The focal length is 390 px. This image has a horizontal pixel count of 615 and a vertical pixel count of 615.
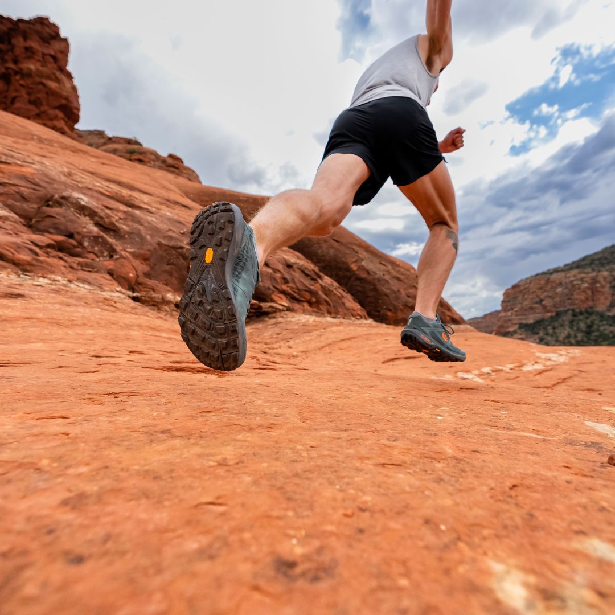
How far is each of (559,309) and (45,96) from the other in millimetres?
50688

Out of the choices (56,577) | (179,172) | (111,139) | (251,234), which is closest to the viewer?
(56,577)

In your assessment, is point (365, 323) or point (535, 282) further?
point (535, 282)

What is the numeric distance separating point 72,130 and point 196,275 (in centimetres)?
2514

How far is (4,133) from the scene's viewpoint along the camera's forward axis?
728 centimetres

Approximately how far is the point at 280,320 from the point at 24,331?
147 inches

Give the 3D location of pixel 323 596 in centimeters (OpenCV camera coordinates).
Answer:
(2, 28, 38)

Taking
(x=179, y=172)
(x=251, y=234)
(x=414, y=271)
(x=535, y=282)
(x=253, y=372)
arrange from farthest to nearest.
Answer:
(x=535, y=282), (x=179, y=172), (x=414, y=271), (x=253, y=372), (x=251, y=234)

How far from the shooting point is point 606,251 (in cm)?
3825

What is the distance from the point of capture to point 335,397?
145 cm

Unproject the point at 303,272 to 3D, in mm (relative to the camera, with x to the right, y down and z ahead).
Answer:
(-73, -691, 7641)

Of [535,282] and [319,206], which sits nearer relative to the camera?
[319,206]

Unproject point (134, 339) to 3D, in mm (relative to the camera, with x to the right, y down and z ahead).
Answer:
(-1195, 222, 2676)

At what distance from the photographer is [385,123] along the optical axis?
187 cm

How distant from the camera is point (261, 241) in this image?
145 centimetres

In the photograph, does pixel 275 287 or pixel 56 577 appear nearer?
pixel 56 577

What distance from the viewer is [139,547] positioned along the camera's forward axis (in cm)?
43

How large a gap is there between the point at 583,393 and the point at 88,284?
4.38m

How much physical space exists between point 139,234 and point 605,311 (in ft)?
133

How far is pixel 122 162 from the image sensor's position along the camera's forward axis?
1066 cm

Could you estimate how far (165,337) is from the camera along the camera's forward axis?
299 cm

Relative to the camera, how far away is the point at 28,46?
66.3 ft

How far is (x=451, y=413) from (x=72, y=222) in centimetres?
497
